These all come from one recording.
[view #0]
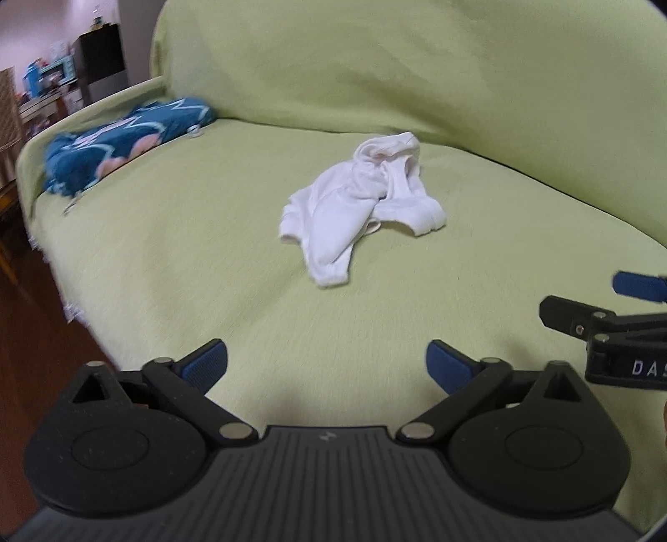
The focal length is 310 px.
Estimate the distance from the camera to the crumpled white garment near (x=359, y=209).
Looks like 355 mm.
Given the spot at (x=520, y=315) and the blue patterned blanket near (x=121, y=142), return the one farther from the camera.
The more distant is the blue patterned blanket near (x=121, y=142).
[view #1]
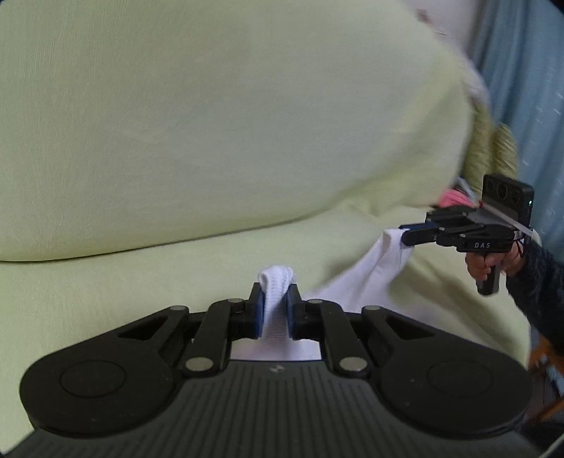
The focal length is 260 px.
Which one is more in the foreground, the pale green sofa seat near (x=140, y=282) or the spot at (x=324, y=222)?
Going with the pale green sofa seat near (x=140, y=282).
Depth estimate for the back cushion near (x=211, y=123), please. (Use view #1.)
The camera is 236 mm from the back cushion near (x=211, y=123).
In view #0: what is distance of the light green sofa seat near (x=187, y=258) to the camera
Around 340 mm.
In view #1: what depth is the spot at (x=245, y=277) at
It's about 293 mm away.
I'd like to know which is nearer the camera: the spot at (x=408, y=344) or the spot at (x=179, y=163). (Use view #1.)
The spot at (x=408, y=344) is nearer.
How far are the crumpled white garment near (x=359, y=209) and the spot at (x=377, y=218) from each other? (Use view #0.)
roughly 24 mm
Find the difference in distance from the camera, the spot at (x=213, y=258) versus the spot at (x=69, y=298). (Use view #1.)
Estimated 114 mm.
